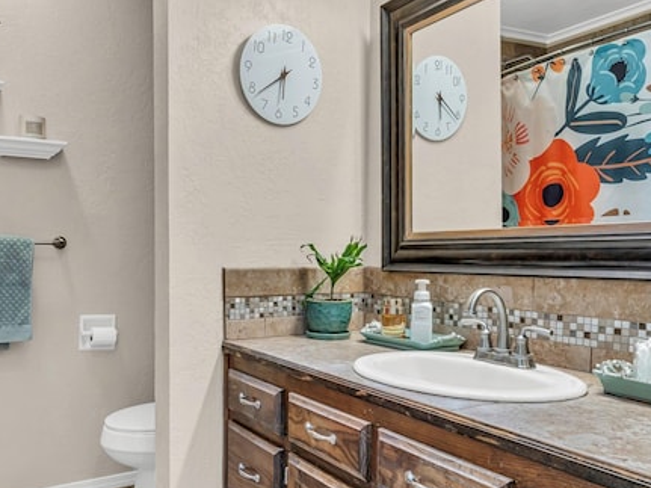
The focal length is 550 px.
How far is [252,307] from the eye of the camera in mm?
1744

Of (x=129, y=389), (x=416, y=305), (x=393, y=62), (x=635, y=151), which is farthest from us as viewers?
(x=129, y=389)

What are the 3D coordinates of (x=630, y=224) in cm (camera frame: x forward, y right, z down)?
(126, 66, -4)

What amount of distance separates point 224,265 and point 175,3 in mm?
802

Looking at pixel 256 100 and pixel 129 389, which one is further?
pixel 129 389

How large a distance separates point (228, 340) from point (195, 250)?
0.98 ft

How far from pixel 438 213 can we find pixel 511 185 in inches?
10.6

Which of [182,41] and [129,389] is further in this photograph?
[129,389]

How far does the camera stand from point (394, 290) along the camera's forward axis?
187cm

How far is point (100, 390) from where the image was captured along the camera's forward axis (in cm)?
250

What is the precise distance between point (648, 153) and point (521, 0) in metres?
0.55

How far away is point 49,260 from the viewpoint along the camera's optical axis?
7.74 ft

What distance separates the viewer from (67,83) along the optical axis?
2399mm

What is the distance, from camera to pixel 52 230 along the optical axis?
2371 millimetres

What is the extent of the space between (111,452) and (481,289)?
58.8 inches

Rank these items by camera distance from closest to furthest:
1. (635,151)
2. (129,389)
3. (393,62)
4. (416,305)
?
(635,151) < (416,305) < (393,62) < (129,389)

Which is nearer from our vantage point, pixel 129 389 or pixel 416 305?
pixel 416 305

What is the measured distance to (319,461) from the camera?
1289 millimetres

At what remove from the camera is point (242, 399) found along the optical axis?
1.60m

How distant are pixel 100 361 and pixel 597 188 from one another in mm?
2142

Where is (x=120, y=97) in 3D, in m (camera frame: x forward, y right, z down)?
(2.54, -0.97, -0.69)

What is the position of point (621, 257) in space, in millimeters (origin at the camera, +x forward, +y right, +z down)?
(1261, 636, 30)

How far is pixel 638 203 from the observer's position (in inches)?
49.5
